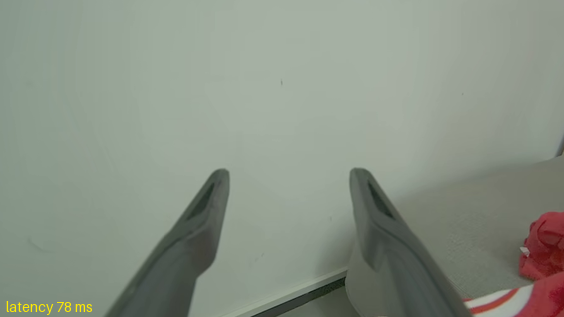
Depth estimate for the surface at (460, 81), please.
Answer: 80.7 centimetres
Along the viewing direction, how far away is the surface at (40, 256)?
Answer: 45.0 centimetres
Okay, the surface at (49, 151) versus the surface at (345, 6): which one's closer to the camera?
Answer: the surface at (49, 151)
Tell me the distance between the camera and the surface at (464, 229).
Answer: 58.3 centimetres
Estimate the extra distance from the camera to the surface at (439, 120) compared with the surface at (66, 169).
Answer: 40.2 centimetres
